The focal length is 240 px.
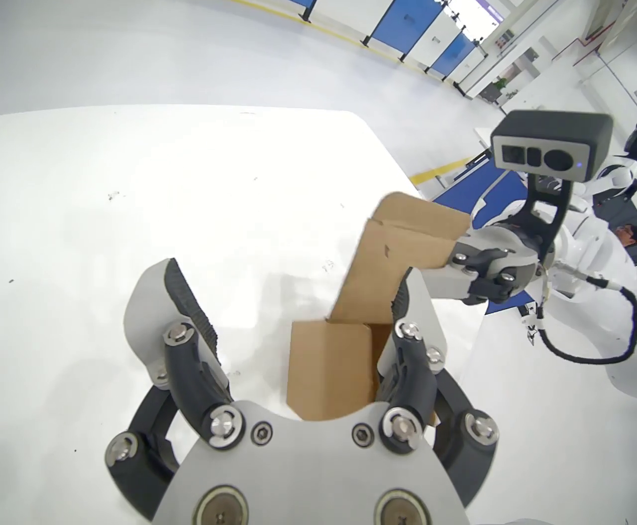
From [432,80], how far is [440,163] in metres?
3.70

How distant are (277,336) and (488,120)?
8510 millimetres

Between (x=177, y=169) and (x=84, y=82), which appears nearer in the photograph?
(x=177, y=169)

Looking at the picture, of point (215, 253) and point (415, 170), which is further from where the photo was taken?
point (415, 170)

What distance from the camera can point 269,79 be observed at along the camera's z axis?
5.800 feet

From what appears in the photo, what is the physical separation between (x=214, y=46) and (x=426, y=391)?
7.650ft

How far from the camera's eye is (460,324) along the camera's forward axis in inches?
18.06

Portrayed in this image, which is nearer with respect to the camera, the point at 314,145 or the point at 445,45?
the point at 314,145

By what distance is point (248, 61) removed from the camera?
1730 mm

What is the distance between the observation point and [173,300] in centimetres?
8.0

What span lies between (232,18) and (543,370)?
4.30m

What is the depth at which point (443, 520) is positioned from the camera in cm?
4.8

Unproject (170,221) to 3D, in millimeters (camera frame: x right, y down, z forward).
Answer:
(-154, -52, 258)

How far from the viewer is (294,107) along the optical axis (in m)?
1.78

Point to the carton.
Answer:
(329, 368)

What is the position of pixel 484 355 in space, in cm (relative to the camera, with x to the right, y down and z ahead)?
(131.0, 64.8, 172.7)

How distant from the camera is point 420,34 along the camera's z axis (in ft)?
12.71

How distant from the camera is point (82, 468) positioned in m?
0.15
